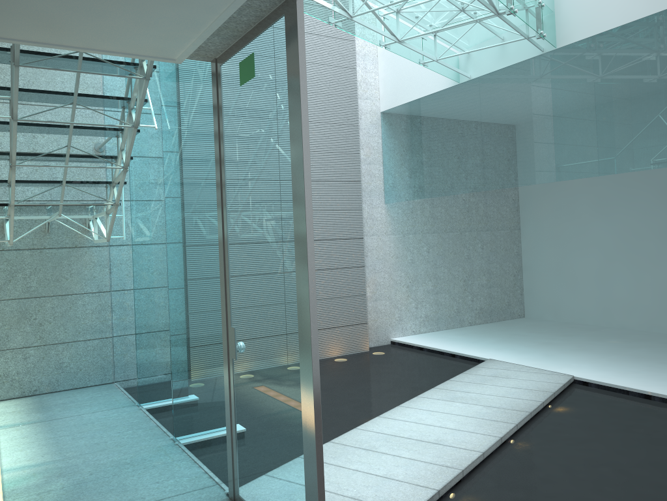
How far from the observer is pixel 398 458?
307 centimetres

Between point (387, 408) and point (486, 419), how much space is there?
31.0 inches

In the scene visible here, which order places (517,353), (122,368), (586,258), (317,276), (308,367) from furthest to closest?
(586,258)
(317,276)
(517,353)
(122,368)
(308,367)

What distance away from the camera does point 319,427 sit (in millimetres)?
1974

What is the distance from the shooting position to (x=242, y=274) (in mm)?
2489

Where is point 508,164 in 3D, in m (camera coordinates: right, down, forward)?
(1.56, -0.59, 5.16)

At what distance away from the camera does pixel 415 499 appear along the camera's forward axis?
259cm

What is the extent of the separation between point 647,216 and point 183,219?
5393mm

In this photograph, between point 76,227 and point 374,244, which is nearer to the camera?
point 76,227

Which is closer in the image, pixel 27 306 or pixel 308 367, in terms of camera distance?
pixel 308 367

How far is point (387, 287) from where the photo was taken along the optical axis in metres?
6.73

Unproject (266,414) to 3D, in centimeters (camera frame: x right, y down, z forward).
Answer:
(-27, 74, 232)

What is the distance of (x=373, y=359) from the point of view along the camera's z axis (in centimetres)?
592

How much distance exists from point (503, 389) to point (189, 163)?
2.85 m

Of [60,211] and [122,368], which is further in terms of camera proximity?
[122,368]

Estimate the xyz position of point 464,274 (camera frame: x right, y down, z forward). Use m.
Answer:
(1.67, 0.57, 7.36)

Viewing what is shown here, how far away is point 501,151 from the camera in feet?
17.1

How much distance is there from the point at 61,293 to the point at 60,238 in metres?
0.47

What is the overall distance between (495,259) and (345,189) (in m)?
2.60

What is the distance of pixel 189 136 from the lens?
10.1 ft

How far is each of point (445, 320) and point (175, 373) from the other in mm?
4420

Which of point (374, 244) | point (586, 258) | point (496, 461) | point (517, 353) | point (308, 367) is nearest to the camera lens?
point (308, 367)

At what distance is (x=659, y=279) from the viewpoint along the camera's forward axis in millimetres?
6330
